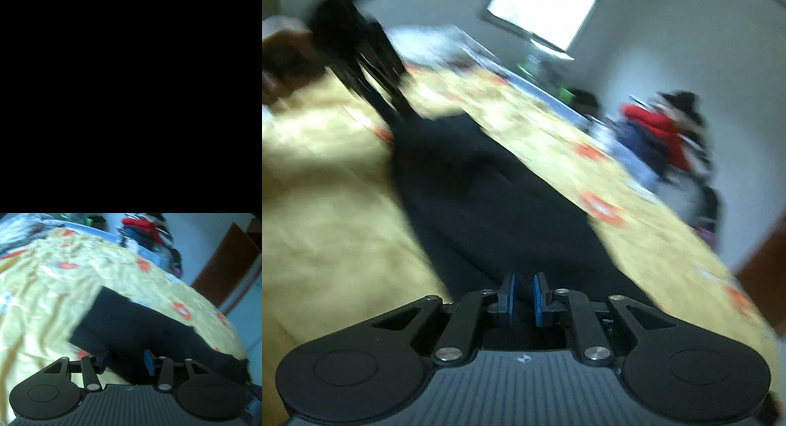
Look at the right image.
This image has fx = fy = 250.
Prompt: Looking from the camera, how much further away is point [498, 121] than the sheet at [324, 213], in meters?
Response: 0.374

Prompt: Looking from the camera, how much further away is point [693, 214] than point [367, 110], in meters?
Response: 1.326

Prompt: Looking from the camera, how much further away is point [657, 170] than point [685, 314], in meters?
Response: 1.401

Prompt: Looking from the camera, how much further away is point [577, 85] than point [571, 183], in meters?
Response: 2.284

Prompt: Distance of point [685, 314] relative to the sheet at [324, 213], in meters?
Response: 0.432

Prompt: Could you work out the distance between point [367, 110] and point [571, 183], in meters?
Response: 0.372

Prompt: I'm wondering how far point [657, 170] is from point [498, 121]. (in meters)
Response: 1.554

